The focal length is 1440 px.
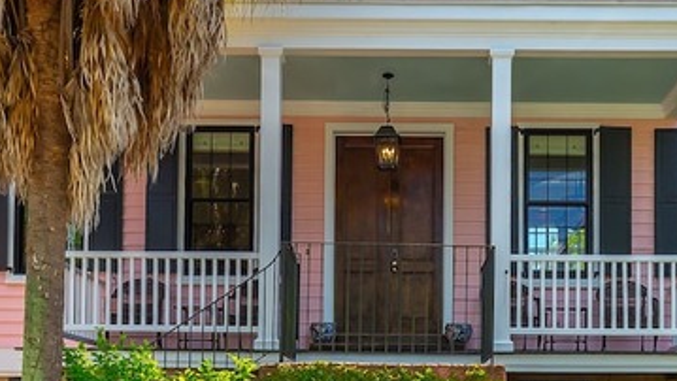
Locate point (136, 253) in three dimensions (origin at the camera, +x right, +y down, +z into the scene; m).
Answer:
(-1.74, 0.54, 12.52)

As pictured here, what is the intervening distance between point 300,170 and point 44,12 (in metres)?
5.75

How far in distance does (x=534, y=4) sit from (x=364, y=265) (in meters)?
3.51

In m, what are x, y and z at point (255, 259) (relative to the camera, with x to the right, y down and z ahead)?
(-0.72, 0.60, 12.60)

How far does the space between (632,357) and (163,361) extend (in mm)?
4100

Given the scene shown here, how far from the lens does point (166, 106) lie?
9846 mm

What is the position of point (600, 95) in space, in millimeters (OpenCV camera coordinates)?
(2653, -963, 14452)

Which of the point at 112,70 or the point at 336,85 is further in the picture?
the point at 336,85

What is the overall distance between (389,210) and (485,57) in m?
2.77

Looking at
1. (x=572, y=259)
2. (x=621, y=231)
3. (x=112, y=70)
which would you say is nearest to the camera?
(x=112, y=70)

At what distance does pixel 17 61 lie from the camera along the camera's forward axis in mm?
9507

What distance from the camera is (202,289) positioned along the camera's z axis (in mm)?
13167

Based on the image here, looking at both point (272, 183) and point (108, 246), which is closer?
point (272, 183)

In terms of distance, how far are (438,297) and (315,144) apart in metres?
2.05

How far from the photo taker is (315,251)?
14.7 m

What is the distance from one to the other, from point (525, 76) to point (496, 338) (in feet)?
9.38

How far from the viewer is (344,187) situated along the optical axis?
14970 mm

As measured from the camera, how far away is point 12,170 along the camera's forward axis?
31.4 ft

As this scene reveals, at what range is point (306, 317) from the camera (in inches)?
576

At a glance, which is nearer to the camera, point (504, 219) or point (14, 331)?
point (504, 219)

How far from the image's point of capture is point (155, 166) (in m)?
10.1

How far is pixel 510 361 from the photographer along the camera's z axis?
40.6 feet

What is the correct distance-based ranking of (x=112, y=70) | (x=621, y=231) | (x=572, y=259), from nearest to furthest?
1. (x=112, y=70)
2. (x=572, y=259)
3. (x=621, y=231)
